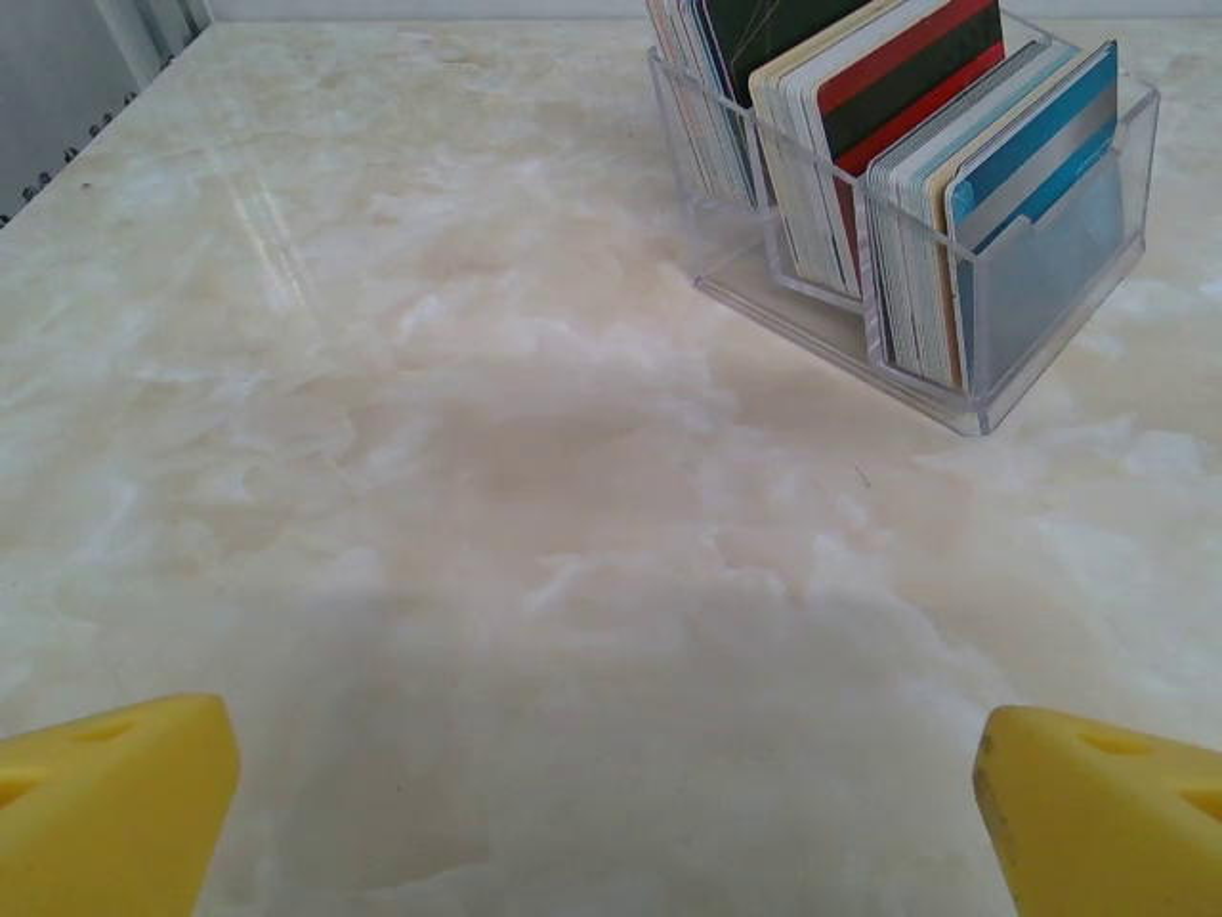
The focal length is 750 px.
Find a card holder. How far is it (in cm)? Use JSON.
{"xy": [1041, 277], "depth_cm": 19.2}
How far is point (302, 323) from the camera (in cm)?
23.5
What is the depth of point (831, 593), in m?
0.17
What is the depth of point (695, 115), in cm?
20.2
